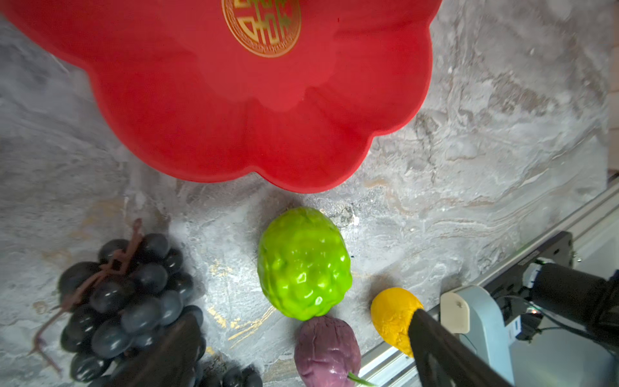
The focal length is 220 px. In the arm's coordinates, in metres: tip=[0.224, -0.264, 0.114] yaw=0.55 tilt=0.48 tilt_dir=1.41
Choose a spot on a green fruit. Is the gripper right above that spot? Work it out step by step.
Green fruit: pixel (304, 260)
Spot straight below the gripper: (279, 280)
Error right in the picture: about 0.015 m
Error up in the picture: about 0.012 m
Picture right, in the arm's axes = (cos(yaw), sin(yaw)) = (cos(0.55), sin(0.55)) = (0.853, 0.523)
Picture up, in the arm's axes = (-sin(yaw), cos(yaw)) = (-0.523, 0.853)
Move = error right * picture right + error up * picture up = 0.015 * (0.853, 0.523) + 0.012 * (-0.523, 0.853) = (0.007, 0.018) m
Target = tip + move = (0.224, -0.264) + (0.007, 0.018) = (0.231, -0.246) m
Distance to move = sqrt(0.007^2 + 0.018^2) = 0.019 m
Lined up (within 0.02 m)? 0.019 < 0.02, so yes
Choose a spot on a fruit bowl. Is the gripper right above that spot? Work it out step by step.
Fruit bowl: pixel (235, 87)
Spot straight below the gripper: (279, 280)
Error right in the picture: about -0.020 m
Error up in the picture: about 0.122 m
Picture right, in the arm's axes = (cos(yaw), sin(yaw)) = (cos(0.55), sin(0.55)) = (0.853, 0.523)
Picture up, in the arm's axes = (-sin(yaw), cos(yaw)) = (-0.523, 0.853)
Move = error right * picture right + error up * picture up = -0.020 * (0.853, 0.523) + 0.122 * (-0.523, 0.853) = (-0.081, 0.094) m
Target = tip + move = (0.224, -0.264) + (-0.081, 0.094) = (0.143, -0.170) m
Distance to move = sqrt((-0.081)^2 + 0.094^2) = 0.124 m
Lined up (within 0.02 m)? 0.124 >= 0.02, so no
